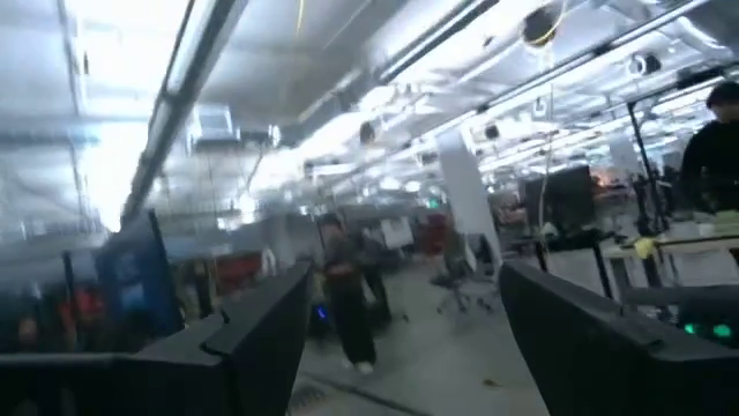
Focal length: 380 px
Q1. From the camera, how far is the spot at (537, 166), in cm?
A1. 482.5 centimetres from the camera.

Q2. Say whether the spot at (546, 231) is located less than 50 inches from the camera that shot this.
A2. No

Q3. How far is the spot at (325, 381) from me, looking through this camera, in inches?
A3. It's about 140.9 inches away.

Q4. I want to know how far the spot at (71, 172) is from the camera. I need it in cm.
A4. 401.6 centimetres from the camera.

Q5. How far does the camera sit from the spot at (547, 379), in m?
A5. Roughly 0.082 metres.

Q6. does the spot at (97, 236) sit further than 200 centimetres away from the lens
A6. Yes

